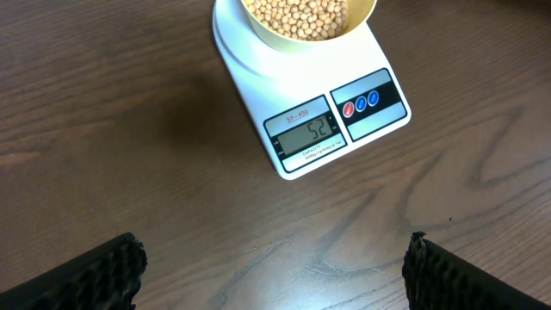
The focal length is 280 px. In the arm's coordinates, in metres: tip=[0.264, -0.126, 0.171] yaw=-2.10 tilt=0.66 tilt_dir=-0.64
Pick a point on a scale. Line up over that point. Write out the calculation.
Scale: at (258, 61)
Going straight down, the gripper lands at: (260, 227)
Gap right in the image ≈ -0.007 m
Gap up in the image ≈ 0.152 m
Image right, in the arm's axes = (cos(yaw), sin(yaw)) = (cos(-2.10), sin(-2.10)) = (-0.505, -0.863)
Image up, in the arm's axes = (-sin(yaw), cos(yaw)) = (0.863, -0.505)
Move = gap right · image right + gap up · image up = -0.007 · (-0.505, -0.863) + 0.152 · (0.863, -0.505) = (0.135, -0.071) m
Target = tip + move = (0.264, -0.126) + (0.135, -0.071) = (0.399, -0.197) m
Length of the move = √(0.135² + (-0.071)²) = 0.153 m
Lined up already (within 0.02 m)? 0.153 ≥ 0.02, so no
